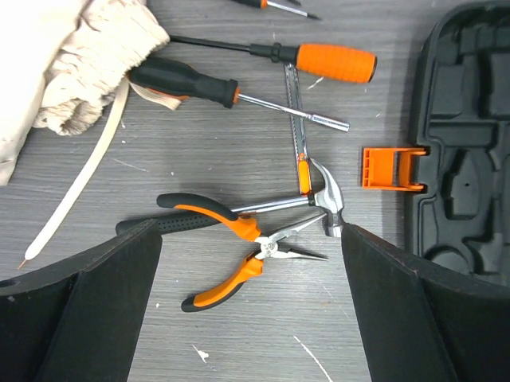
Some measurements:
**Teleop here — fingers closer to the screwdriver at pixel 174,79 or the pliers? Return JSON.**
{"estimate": "pliers"}

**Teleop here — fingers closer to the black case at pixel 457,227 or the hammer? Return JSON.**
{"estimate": "hammer"}

